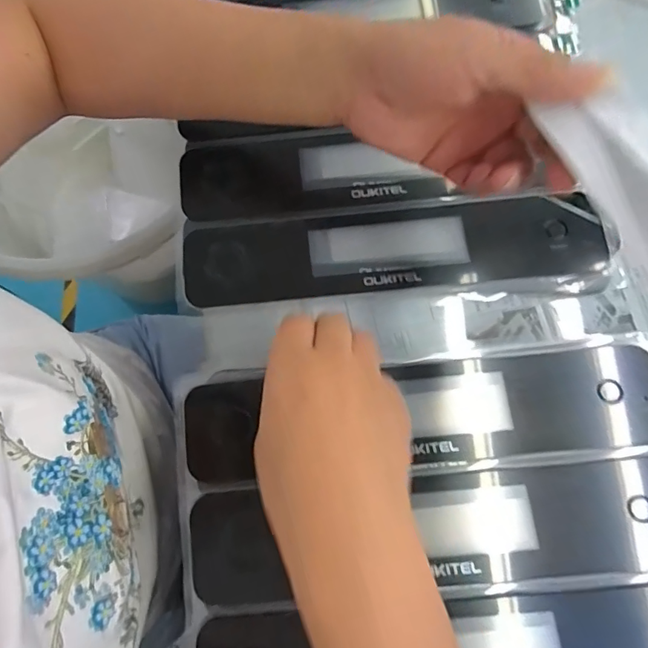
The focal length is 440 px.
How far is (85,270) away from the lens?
0.556 m

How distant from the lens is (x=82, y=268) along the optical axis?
0.551 m

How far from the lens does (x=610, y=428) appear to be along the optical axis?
12.65 inches

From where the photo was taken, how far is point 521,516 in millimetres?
308

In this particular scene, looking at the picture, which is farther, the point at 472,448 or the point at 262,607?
the point at 472,448

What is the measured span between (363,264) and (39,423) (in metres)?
0.241

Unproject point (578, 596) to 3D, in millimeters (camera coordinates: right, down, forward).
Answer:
(149, 162, 303)

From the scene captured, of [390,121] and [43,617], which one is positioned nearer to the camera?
[43,617]

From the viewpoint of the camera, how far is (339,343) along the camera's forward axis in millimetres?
245

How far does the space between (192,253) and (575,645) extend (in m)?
0.350

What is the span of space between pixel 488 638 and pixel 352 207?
29.6 cm

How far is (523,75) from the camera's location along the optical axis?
0.218 m

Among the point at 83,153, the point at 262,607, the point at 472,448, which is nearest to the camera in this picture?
the point at 262,607

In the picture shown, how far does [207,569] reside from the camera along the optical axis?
0.940 feet

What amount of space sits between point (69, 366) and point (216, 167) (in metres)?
0.190

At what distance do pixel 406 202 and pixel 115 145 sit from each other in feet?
2.074

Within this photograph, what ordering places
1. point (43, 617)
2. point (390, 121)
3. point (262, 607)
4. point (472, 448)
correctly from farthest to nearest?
point (472, 448) > point (262, 607) > point (390, 121) > point (43, 617)

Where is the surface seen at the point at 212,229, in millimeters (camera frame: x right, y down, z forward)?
(-90, -77, 336)

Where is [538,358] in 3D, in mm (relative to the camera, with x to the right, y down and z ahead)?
(141, 21, 327)

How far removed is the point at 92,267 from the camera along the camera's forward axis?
1.810 ft

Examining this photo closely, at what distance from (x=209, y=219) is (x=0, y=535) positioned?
0.245 m

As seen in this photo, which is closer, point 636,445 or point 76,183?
point 636,445

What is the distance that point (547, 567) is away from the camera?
0.304 meters
